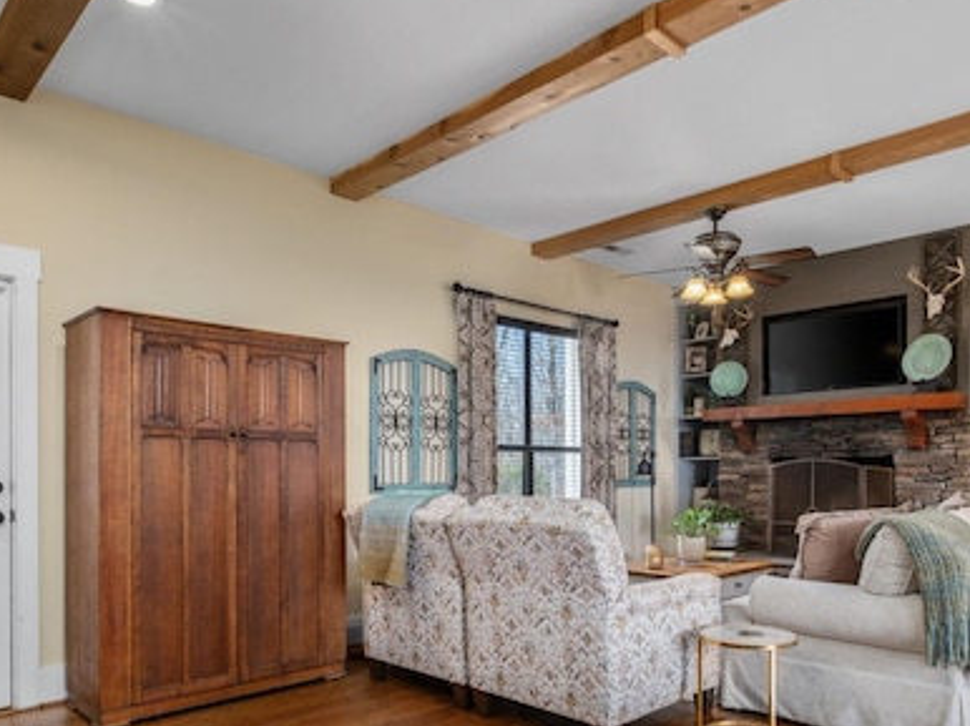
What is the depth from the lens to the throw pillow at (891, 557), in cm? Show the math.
Edges: (887, 526), (887, 596)
True size across the line of sight ≈ 28.8 cm
Apparent size = 596 - 526 = 70 px
Focal length ≈ 770 px
Depth = focal length × true size / apparent size = 770 × 28.8 / 70 = 316.8 cm
